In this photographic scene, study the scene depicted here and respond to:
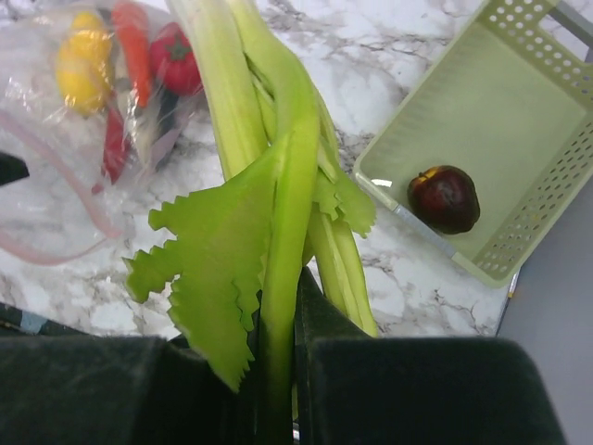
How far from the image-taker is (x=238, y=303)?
93 mm

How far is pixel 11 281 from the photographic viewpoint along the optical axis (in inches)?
18.01

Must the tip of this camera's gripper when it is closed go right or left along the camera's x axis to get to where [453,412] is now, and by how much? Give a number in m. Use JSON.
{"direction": "right", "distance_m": 0.019}

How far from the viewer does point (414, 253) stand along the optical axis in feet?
1.535

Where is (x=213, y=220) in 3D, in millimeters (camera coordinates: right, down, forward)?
(-22, -1, 92)

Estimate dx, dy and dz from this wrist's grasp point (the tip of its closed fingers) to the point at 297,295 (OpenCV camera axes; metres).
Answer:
(0.006, 0.001, -0.042)

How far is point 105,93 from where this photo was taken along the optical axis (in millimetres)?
399

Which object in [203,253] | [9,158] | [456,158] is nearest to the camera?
[203,253]

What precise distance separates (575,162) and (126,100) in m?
0.519

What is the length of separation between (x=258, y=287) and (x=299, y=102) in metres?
0.062

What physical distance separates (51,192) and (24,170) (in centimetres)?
12.4

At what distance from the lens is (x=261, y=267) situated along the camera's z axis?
0.327ft

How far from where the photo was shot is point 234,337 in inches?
3.08

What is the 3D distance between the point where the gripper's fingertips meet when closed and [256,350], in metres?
0.057

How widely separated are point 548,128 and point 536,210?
0.130 meters

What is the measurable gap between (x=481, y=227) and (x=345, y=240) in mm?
400

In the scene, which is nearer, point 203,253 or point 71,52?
point 203,253

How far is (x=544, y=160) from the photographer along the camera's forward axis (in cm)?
46.9

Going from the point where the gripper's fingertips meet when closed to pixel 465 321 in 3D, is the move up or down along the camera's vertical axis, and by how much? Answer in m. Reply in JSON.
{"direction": "down", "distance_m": 0.105}

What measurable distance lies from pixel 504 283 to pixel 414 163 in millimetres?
177

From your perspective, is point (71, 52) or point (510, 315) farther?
point (510, 315)

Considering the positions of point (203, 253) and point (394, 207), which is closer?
point (203, 253)

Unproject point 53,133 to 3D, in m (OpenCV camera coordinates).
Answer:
(-0.276, -0.102, 0.403)

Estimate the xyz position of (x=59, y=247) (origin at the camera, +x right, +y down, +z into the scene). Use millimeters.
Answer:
(-305, 30, 460)

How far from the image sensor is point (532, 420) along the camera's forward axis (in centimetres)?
2.9

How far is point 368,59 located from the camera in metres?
0.472

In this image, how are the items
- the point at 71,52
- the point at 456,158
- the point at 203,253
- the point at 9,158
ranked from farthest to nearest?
the point at 456,158 → the point at 71,52 → the point at 9,158 → the point at 203,253
